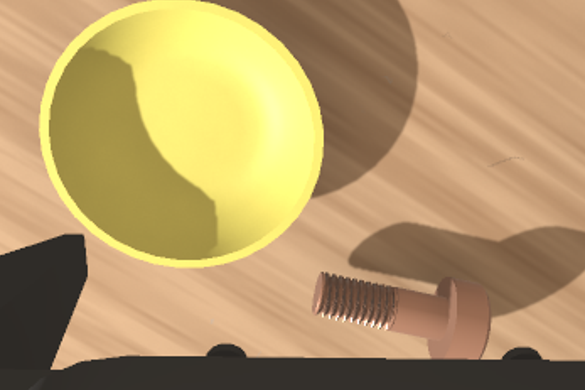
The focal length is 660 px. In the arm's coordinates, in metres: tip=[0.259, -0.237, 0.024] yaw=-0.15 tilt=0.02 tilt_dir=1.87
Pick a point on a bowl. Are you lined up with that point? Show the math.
Bowl: pixel (181, 132)
Where the gripper would land: (323, 107)
Gap right in the image ≈ -0.049 m
Gap up in the image ≈ -0.008 m
Image right, in the arm's axes = (cos(yaw), sin(yaw)) = (cos(-0.15), sin(-0.15)) = (0.989, -0.149)
Image up, in the arm's axes = (-sin(yaw), cos(yaw)) = (0.149, 0.989)
Move = gap right · image right + gap up · image up = -0.049 · (0.989, -0.149) + (-0.008) · (0.149, 0.989) = (-0.050, -0.001) m
New position = tip + move = (0.259, -0.237) + (-0.050, -0.001) = (0.209, -0.238) m
Length of the move = √((-0.050)² + (-0.001)²) = 0.050 m
Lined up (within 0.02 m)? 0.050 ≥ 0.02, so no
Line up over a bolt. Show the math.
Bolt: pixel (413, 313)
Where the gripper would land: (323, 107)
Gap right in the image ≈ 0.032 m
Gap up in the image ≈ -0.067 m
Image right, in the arm's axes = (cos(yaw), sin(yaw)) = (cos(-0.15), sin(-0.15)) = (0.989, -0.149)
Image up, in the arm's axes = (-sin(yaw), cos(yaw)) = (0.149, 0.989)
Move = gap right · image right + gap up · image up = 0.032 · (0.989, -0.149) + (-0.067) · (0.149, 0.989) = (0.022, -0.071) m
New position = tip + move = (0.259, -0.237) + (0.022, -0.071) = (0.281, -0.308) m
Length of the move = √(0.022² + (-0.071)²) = 0.074 m
Lined up already (within 0.02 m)? 0.074 ≥ 0.02, so no
